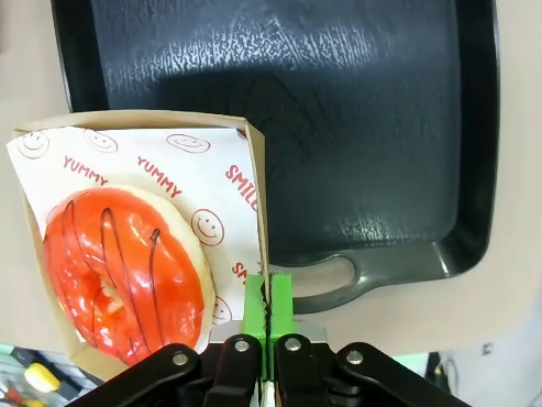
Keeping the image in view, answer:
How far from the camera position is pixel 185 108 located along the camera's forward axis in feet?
0.872

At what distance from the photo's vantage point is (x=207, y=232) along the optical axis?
15.7 centimetres

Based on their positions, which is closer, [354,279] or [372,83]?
[372,83]

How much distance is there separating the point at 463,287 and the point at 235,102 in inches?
9.70

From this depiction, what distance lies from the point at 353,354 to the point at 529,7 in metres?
0.273

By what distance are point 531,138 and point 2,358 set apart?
91.0 cm

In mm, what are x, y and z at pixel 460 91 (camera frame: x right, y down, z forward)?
(133, -77, 250)

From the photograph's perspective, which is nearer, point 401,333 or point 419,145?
point 419,145

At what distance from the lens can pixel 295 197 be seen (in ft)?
0.948

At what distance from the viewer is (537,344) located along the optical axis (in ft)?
4.701

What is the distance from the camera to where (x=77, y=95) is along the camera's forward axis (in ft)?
0.809

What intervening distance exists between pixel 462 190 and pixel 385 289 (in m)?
0.105

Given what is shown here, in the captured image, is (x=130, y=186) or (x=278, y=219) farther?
(x=278, y=219)

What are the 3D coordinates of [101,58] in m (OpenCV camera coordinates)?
(-0.120, -0.103, 0.253)

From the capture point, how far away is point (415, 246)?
11.76 inches

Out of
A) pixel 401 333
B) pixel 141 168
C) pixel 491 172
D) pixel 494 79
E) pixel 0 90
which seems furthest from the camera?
pixel 401 333

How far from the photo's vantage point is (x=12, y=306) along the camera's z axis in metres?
0.374

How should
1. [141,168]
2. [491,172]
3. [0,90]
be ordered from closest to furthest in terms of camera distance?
[141,168] < [491,172] < [0,90]

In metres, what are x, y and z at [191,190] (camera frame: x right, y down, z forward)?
(-0.031, -0.005, 0.152)

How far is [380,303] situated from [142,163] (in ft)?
0.826

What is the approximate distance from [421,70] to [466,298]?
20.5 cm

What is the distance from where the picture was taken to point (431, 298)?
0.324 m

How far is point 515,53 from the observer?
236 mm
